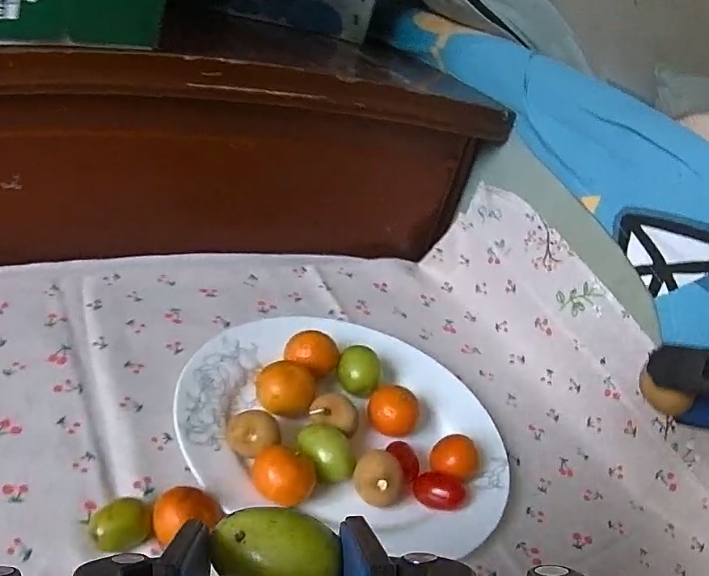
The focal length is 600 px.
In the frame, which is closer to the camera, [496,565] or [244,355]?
[496,565]

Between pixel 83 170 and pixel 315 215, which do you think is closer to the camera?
pixel 83 170

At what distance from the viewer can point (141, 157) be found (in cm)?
40.2

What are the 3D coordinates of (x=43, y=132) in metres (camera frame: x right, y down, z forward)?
(-0.202, -0.111, 0.356)

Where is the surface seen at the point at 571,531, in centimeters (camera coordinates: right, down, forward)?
(14.2, 14.7, 34.2)

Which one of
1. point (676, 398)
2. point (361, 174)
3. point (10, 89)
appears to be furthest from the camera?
point (361, 174)

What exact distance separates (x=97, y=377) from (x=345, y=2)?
0.47m

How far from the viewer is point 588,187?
0.45 m

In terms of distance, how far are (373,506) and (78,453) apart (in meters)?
0.16

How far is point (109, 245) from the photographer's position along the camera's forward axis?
431 millimetres

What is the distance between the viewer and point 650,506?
14.96 inches

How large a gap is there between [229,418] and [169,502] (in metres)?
0.08

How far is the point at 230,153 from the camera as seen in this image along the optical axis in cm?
43.3

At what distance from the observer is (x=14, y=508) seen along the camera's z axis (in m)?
0.24

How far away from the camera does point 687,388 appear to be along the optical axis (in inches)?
8.33

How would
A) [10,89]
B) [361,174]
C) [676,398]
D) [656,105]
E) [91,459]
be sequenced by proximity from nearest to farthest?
[676,398]
[91,459]
[10,89]
[361,174]
[656,105]

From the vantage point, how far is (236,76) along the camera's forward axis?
0.39 meters

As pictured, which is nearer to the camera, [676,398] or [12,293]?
[676,398]

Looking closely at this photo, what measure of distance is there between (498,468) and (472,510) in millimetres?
44

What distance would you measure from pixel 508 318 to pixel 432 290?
7.6 centimetres

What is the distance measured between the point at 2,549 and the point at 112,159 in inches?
10.64

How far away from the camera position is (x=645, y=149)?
1.329 feet

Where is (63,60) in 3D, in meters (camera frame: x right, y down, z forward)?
(-0.172, -0.148, 0.324)
